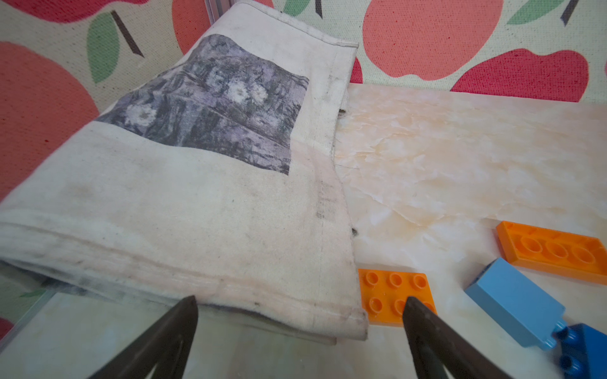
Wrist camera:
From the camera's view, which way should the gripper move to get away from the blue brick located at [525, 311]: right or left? Left.
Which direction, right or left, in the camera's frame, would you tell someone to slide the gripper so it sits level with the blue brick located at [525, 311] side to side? Right.
